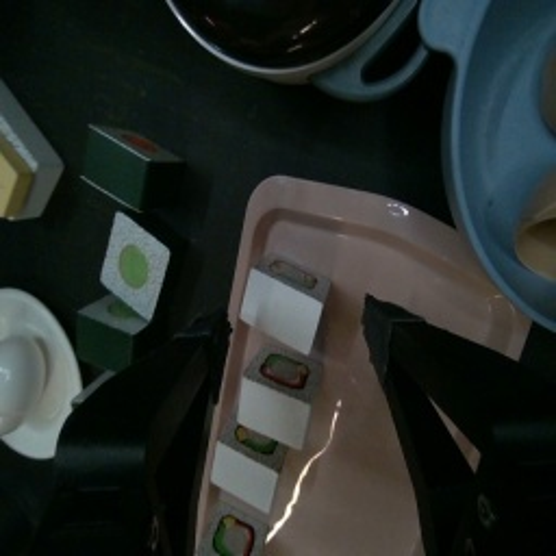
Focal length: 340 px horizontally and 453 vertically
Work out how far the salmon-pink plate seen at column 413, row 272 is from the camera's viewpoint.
0.185 m
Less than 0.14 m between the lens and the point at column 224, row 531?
no
